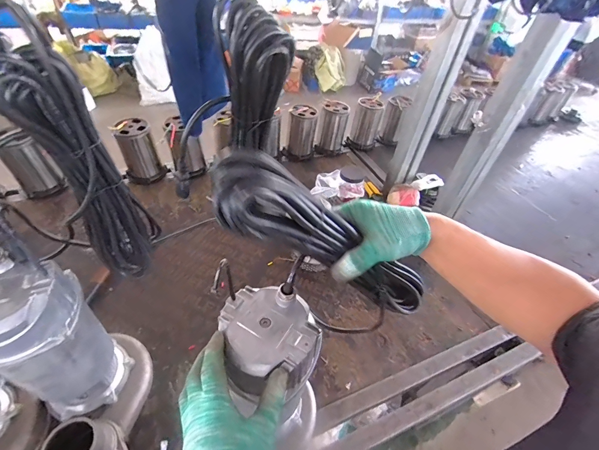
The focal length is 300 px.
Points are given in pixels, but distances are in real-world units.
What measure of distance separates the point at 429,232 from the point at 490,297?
12.3 cm

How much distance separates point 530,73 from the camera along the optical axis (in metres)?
0.683

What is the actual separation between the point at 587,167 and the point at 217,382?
2067mm

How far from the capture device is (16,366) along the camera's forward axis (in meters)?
0.373

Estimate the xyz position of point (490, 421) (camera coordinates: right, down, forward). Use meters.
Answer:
(0.939, 0.967, 1.461)

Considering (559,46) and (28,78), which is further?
(559,46)

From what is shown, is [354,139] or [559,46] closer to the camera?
[559,46]

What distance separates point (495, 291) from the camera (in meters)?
0.362

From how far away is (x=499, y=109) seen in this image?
34.69 inches

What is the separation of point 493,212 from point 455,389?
0.802 meters

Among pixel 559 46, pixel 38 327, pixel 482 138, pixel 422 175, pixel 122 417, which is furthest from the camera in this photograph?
pixel 422 175

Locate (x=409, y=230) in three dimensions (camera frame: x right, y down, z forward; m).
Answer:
(0.126, 0.006, 0.339)

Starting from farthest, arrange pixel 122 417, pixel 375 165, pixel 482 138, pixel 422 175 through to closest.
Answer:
1. pixel 375 165
2. pixel 422 175
3. pixel 482 138
4. pixel 122 417

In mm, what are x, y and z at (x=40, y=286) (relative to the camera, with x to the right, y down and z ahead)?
(-322, 76, 369)

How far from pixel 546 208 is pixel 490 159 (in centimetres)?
61.5

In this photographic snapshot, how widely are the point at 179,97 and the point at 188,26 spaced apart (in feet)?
0.450

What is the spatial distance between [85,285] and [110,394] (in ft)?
1.484

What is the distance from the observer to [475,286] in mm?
370

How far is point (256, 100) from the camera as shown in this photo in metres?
0.362

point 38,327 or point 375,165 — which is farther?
point 375,165

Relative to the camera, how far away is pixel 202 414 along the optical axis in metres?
0.288

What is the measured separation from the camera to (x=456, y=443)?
146.5 centimetres

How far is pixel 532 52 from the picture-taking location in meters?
0.621
